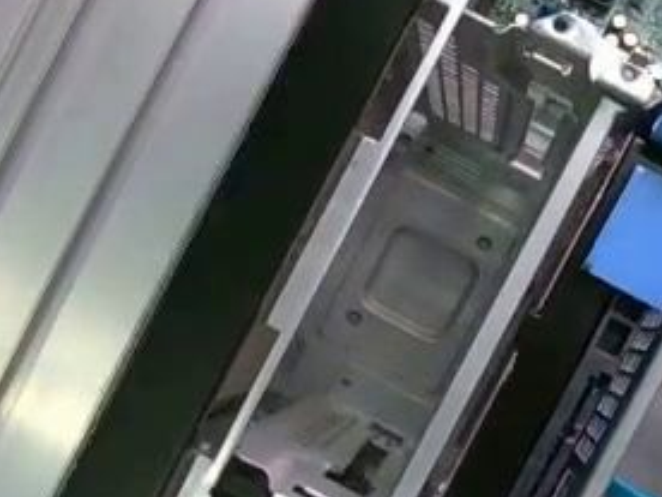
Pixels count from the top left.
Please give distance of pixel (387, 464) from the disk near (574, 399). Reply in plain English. distance from pixel (387, 464) to the disk near (574, 399) is roughly 94 mm
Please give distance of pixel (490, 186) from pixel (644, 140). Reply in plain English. distance from pixel (490, 186) to pixel (644, 140) is roughly 152 mm
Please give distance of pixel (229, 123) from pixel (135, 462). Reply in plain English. distance from pixel (229, 123) to pixel (135, 462) is roughly 207 mm
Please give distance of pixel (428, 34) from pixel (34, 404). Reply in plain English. distance from pixel (428, 34) to pixel (34, 404) is roughly 255 mm
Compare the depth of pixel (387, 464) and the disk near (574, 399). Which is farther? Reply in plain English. Measured from the camera, the farther of pixel (387, 464) and the disk near (574, 399) is pixel (387, 464).
